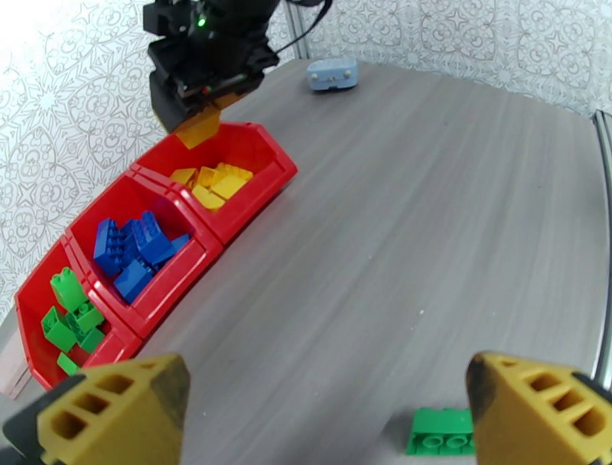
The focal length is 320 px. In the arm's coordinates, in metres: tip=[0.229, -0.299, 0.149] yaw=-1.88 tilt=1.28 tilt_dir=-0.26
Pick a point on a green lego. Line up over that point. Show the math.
Green lego: pixel (69, 293)
Where the gripper would land: (357, 432)
Error right in the image ≈ -0.276 m
Error up in the image ≈ 0.092 m
Image right, in the arm's axes = (cos(yaw), sin(yaw)) = (cos(-1.88), sin(-1.88)) = (-0.304, -0.953)
Image up, in the arm's axes = (-sin(yaw), cos(yaw)) = (0.953, -0.304)
Move = error right * image right + error up * image up = -0.276 * (-0.304, -0.953) + 0.092 * (0.953, -0.304) = (0.172, 0.235) m
Goal = tip + move = (0.229, -0.299) + (0.172, 0.235) = (0.401, -0.064) m
Distance to move = sqrt(0.172^2 + 0.235^2) = 0.291 m
Lined up before the move (within 0.02 m)? 0.291 >= 0.02, so no
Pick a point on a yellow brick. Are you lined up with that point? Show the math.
Yellow brick: pixel (230, 184)
Where the gripper would land: (357, 432)
Error right in the image ≈ -0.119 m
Error up in the image ≈ 0.248 m
Image right, in the arm's axes = (cos(yaw), sin(yaw)) = (cos(-1.88), sin(-1.88)) = (-0.304, -0.953)
Image up, in the arm's axes = (-sin(yaw), cos(yaw)) = (0.953, -0.304)
Move = error right * image right + error up * image up = -0.119 * (-0.304, -0.953) + 0.248 * (0.953, -0.304) = (0.273, 0.038) m
Goal = tip + move = (0.229, -0.299) + (0.273, 0.038) = (0.502, -0.261) m
Distance to move = sqrt(0.273^2 + 0.038^2) = 0.276 m
Lined up (within 0.02 m)? 0.276 >= 0.02, so no
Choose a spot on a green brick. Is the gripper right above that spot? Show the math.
Green brick: pixel (64, 343)
Where the gripper would land: (357, 432)
Error right in the image ≈ -0.321 m
Error up in the image ≈ 0.053 m
Image right, in the arm's axes = (cos(yaw), sin(yaw)) = (cos(-1.88), sin(-1.88)) = (-0.304, -0.953)
Image up, in the arm's axes = (-sin(yaw), cos(yaw)) = (0.953, -0.304)
Move = error right * image right + error up * image up = -0.321 * (-0.304, -0.953) + 0.053 * (0.953, -0.304) = (0.148, 0.290) m
Goal = tip + move = (0.229, -0.299) + (0.148, 0.290) = (0.377, -0.009) m
Distance to move = sqrt(0.148^2 + 0.290^2) = 0.326 m
Lined up (within 0.02 m)? 0.326 >= 0.02, so no
